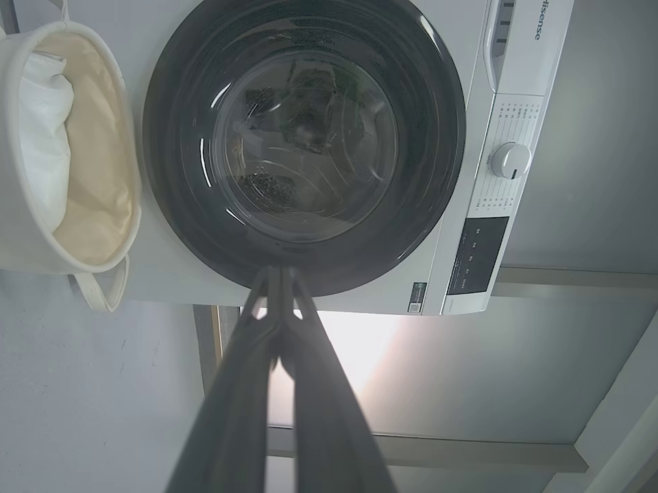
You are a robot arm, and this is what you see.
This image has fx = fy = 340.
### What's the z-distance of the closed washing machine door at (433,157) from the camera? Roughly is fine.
52 centimeters

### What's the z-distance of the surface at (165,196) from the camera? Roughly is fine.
52 centimeters

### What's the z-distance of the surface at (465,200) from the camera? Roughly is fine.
58 centimeters

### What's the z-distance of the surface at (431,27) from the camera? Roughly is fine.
45 centimeters

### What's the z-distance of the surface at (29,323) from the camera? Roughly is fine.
57 centimeters

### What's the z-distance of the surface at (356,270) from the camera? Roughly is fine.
59 centimeters

